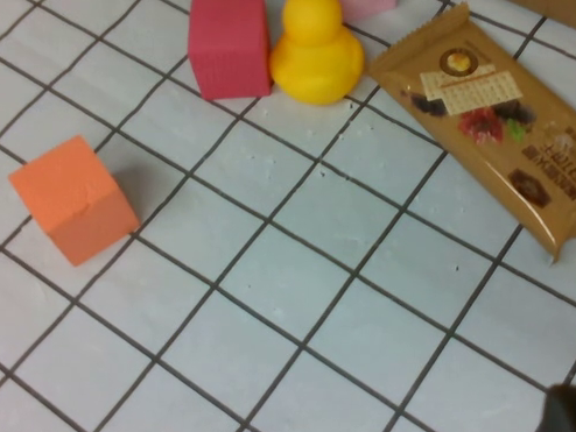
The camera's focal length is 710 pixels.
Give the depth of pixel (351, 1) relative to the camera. About 0.374 m
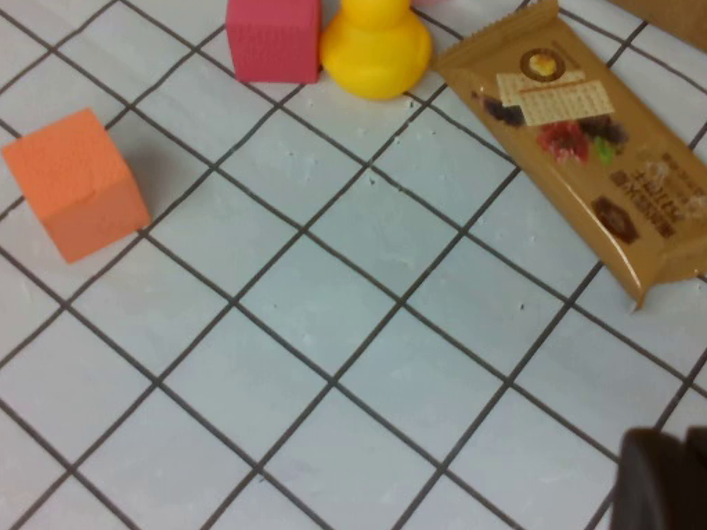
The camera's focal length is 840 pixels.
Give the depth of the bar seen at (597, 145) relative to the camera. About 0.325 m
